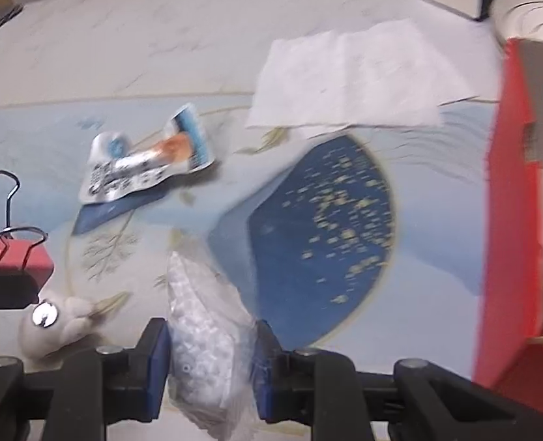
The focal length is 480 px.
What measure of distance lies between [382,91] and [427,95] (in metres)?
0.041

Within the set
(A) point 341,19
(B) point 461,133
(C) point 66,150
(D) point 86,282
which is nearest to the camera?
(D) point 86,282

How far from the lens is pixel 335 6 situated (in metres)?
0.539

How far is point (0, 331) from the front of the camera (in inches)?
12.44

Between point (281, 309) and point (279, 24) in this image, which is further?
point (279, 24)

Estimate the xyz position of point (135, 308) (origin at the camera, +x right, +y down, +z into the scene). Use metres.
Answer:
(-0.091, 0.060, 0.316)

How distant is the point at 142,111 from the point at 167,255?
7.34 inches

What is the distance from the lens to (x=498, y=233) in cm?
27.1

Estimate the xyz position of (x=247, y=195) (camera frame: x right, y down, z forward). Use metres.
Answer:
(-0.018, -0.019, 0.368)

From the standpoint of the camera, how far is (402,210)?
338 mm

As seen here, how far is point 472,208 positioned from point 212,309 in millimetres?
261

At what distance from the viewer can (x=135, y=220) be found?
36.9 cm

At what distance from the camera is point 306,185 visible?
36.6cm

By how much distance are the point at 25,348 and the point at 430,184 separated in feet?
1.009

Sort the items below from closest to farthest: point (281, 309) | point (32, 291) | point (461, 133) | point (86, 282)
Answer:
1. point (32, 291)
2. point (281, 309)
3. point (86, 282)
4. point (461, 133)

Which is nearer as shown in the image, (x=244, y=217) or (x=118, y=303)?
(x=118, y=303)

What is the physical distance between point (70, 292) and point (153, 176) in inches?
4.56

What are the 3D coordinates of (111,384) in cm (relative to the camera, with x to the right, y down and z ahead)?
(-3.1, 3.3, 9.0)

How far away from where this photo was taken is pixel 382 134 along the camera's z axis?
0.389 meters

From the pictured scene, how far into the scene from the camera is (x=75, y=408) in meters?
0.069

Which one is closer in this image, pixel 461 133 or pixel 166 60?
pixel 461 133

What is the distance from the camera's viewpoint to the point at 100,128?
0.454 metres

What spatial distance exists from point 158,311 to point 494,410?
0.268 m
